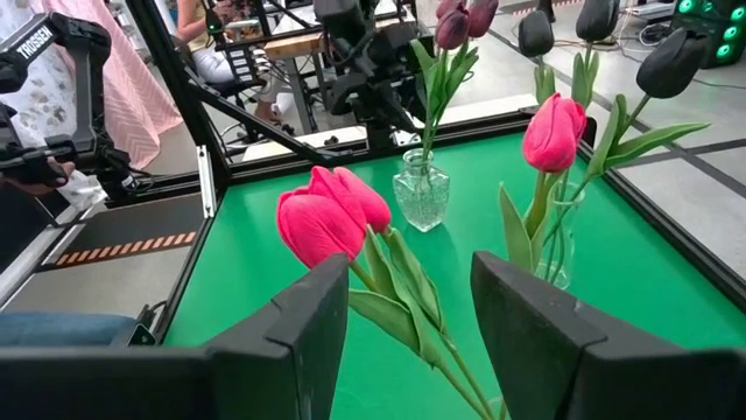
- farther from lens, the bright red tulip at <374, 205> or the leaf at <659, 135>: The leaf.
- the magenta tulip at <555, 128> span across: 3.0 cm.
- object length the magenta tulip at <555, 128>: 4.5 cm.
